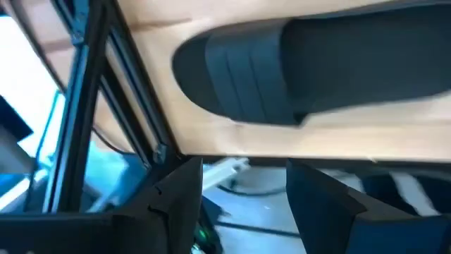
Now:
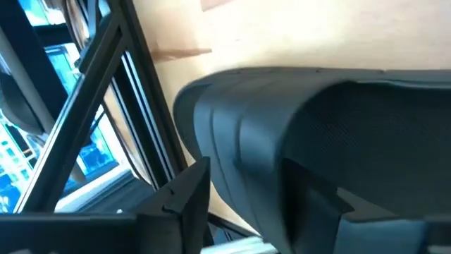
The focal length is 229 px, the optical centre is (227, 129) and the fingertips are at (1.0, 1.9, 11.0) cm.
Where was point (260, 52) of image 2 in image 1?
[230, 15]
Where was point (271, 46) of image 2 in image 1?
[232, 10]
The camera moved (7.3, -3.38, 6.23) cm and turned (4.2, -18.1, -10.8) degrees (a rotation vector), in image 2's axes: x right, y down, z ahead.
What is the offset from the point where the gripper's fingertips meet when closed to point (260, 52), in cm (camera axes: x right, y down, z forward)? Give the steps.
Match in image 1: (230, 15)
Lens distortion: small
Corrected for the turn = (230, 15) rotated by (-4.2, 18.1, 10.8) degrees = (325, 38)
Parallax in x = 325 - 260 = 65 px
Pixels from centre = 325 - 227 = 98 px
Depth = (focal length × move right - pixels from centre × move ahead) / parallax = (229 × 7.3 - 98 × 6.23) / 65 = (1671.7 - 610.54) / 65 = 1061.16 / 65 = 16.3 cm
Right of the camera = (x - centre x) × depth / focal length = (260 - 227) × 16.3 / 229 = 2.3 cm
Down from the camera = (y - centre y) × depth / focal length = (52 - 129) × 16.3 / 229 = -5.5 cm
Offset = (right, down, depth) - fingertips = (2.3, -5.5, 16.3) - (1.0, 1.9, 11.0) = (1.3, -7.4, 5.3) cm
Is that point where the fingertips would close? no
